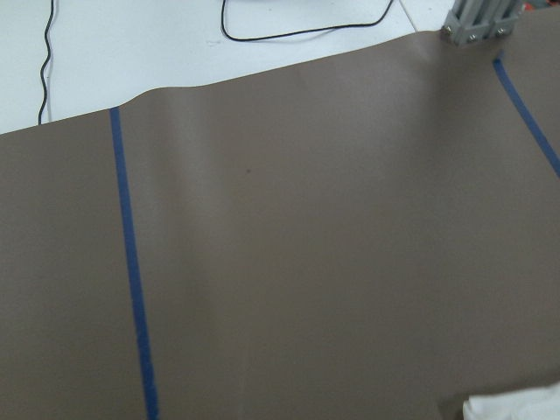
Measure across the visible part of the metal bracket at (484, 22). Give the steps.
Real size ≈ 7.1 cm
Edge pixels: (444, 22), (514, 22)
Apparent size = 514 − 444 = 70 px
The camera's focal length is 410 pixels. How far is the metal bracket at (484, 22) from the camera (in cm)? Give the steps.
Depth = focal length × real size ÷ apparent size = 410 × 7.1 ÷ 70 = 41.6 cm
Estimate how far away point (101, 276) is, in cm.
35.9
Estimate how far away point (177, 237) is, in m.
0.369
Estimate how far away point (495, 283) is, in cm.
33.6
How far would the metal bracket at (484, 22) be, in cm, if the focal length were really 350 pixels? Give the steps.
Depth = focal length × real size ÷ apparent size = 350 × 7.1 ÷ 70 = 35.5 cm
